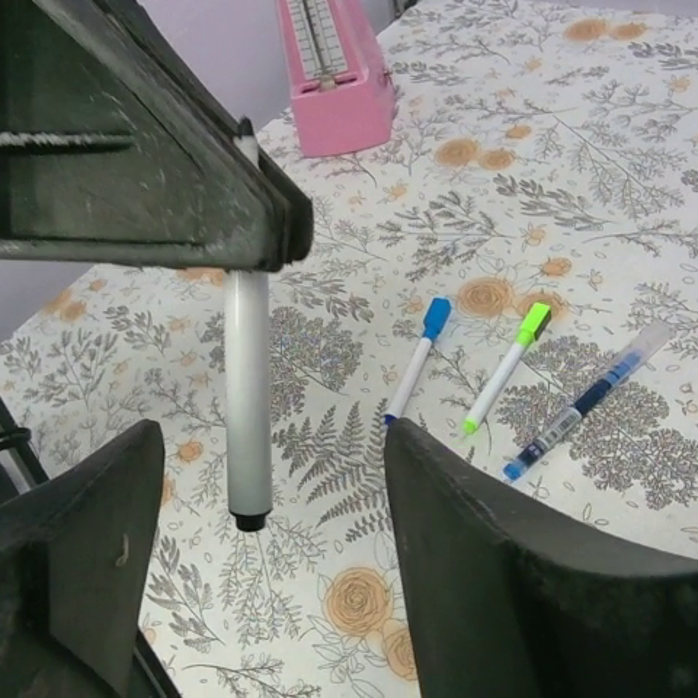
If the green-capped pen @ (537, 320) were exchanged with the white-barrelled pen @ (245, 297), would the green-capped pen @ (537, 320) have to travel leftward in the camera's view?
Answer:
Yes
In a depth map coloured red for near and blue for far, would the white-barrelled pen @ (245, 297) be redder than the green-capped pen @ (537, 320)?
Answer:
Yes
Someone sees this photo reflected in a mirror. Which half, right or left, should they look at to find the dark blue pen @ (652, 338)?
Answer:
Left
If the picture were reflected across its vertical centre line, is the white-barrelled pen @ (245, 297) then to the right or left of the green-capped pen @ (537, 320)?
Answer:
Right
To set a cup down right next to the dark blue pen @ (652, 338), which side of the image should it go on, right or left?
Answer:
Right
